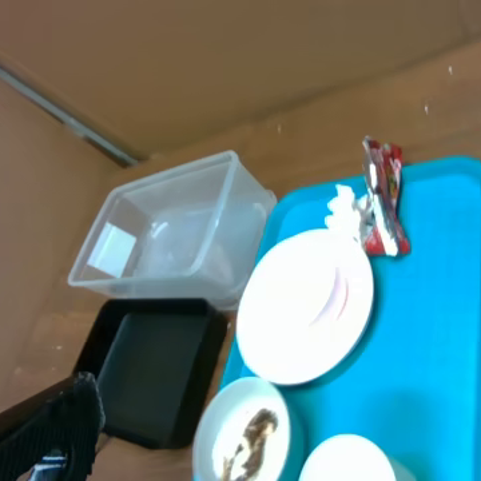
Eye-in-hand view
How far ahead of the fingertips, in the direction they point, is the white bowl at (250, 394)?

Around 11.1 in forward.

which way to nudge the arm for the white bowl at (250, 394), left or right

From what I can see, left.

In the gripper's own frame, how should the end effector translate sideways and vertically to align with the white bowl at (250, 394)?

Move 2.4 in left and 10.8 in down.

